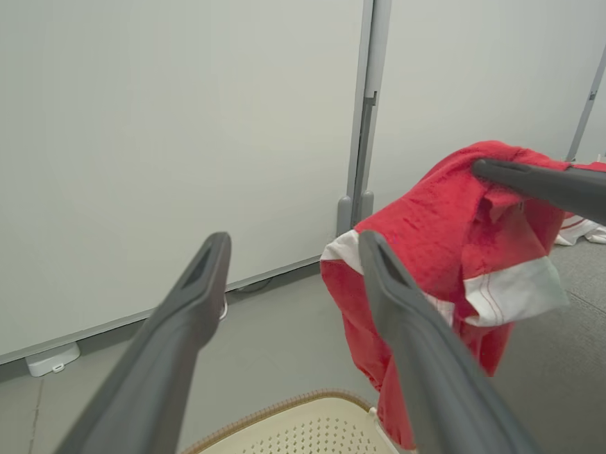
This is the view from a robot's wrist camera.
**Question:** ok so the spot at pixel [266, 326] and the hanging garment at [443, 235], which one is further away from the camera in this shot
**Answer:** The spot at pixel [266, 326].

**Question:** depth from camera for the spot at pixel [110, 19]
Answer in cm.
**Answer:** 50.0 centimetres.

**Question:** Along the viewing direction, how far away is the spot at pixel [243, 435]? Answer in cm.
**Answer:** 45.2 centimetres.

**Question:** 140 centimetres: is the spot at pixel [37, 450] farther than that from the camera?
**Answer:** No.

